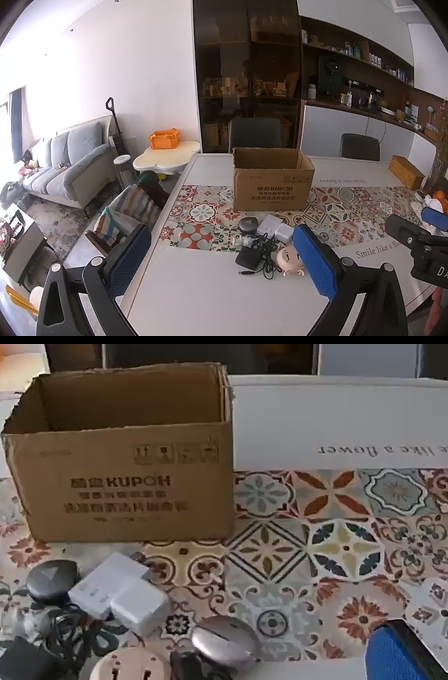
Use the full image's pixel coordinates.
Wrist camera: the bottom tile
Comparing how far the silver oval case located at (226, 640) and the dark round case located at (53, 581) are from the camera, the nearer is the silver oval case.
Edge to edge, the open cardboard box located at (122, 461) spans 23 centimeters.
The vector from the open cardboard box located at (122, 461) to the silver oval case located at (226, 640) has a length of 20 centimeters.
